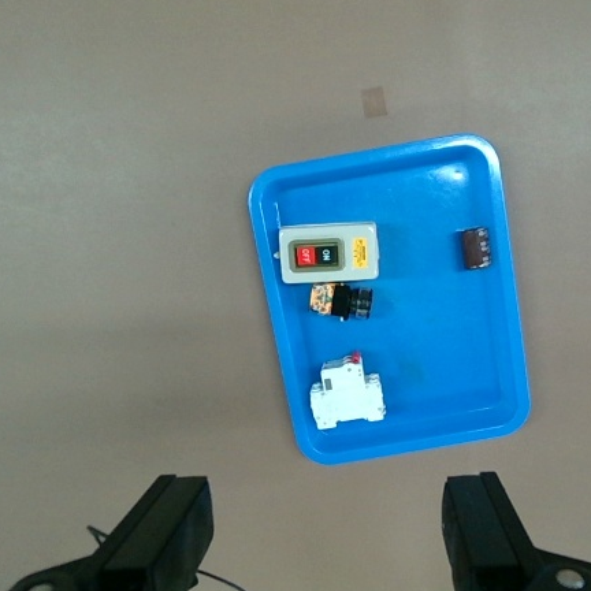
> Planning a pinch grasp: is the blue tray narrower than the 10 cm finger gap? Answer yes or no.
no
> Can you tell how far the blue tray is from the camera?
From the viewpoint of this photo, the blue tray is 60.8 cm away.
